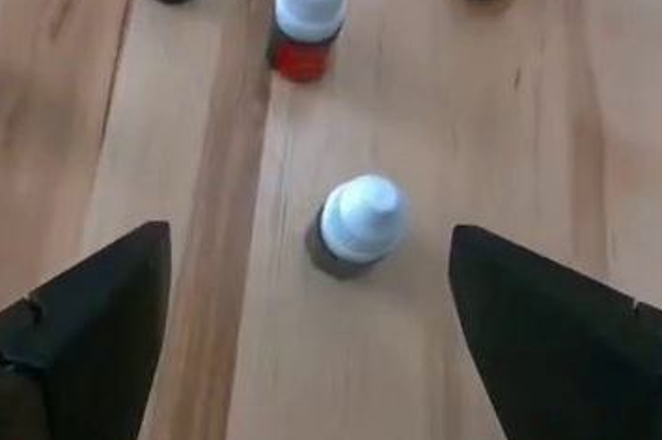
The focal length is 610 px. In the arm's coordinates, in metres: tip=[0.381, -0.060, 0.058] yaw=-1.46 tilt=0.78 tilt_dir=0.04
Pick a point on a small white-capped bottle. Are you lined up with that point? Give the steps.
Small white-capped bottle: pixel (357, 224)
Spot straight below the gripper: (293, 306)
Gap right in the image ≈ 0.008 m
Gap up in the image ≈ 0.010 m
Image right, in the arm's axes = (cos(yaw), sin(yaw)) = (cos(-1.46), sin(-1.46)) = (0.111, -0.994)
Image up, in the arm's axes = (-sin(yaw), cos(yaw)) = (0.994, 0.111)
Move = gap right × image right + gap up × image up = 0.008 × (0.111, -0.994) + 0.010 × (0.994, 0.111) = (0.011, -0.007) m
Target = tip + move = (0.381, -0.060) + (0.011, -0.007) = (0.392, -0.067) m
Distance to move = √(0.011² + (-0.007)²) = 0.013 m
Lined up (within 0.02 m)? 0.013 < 0.02, so yes
